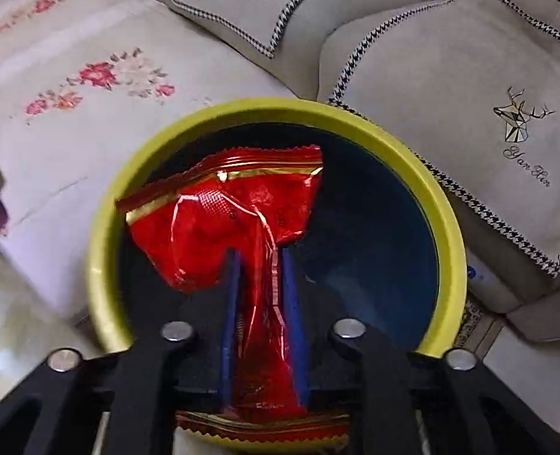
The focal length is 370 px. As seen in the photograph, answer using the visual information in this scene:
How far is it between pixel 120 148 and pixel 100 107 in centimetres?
17.6

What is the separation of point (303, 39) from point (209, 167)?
2.435 feet

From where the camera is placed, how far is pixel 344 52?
68.9cm

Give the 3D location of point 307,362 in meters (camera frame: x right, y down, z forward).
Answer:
(0.006, 0.029, 0.075)

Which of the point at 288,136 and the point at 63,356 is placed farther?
the point at 288,136

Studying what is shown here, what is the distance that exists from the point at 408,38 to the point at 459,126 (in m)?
0.22

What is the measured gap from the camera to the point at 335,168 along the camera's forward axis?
11.22 inches

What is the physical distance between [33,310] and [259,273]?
0.468 ft

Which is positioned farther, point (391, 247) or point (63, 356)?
point (391, 247)

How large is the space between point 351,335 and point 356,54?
0.71 metres

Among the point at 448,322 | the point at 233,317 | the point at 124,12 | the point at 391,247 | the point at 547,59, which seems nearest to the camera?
the point at 233,317

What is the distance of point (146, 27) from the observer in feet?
3.42

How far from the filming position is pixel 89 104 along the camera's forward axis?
856mm

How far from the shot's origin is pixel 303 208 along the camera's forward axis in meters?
0.12

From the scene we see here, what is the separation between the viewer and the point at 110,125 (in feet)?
2.71

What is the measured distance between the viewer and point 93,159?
0.77 meters

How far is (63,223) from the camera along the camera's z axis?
685 mm

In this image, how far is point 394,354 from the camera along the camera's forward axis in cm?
7.3

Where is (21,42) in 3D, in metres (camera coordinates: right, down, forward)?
(-0.981, -0.664, 0.986)

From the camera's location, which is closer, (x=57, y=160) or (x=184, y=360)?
(x=184, y=360)

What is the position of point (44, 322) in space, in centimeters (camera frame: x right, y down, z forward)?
(-12.5, 5.7, 16.4)

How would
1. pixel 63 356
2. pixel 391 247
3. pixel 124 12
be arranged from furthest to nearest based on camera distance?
1. pixel 124 12
2. pixel 391 247
3. pixel 63 356
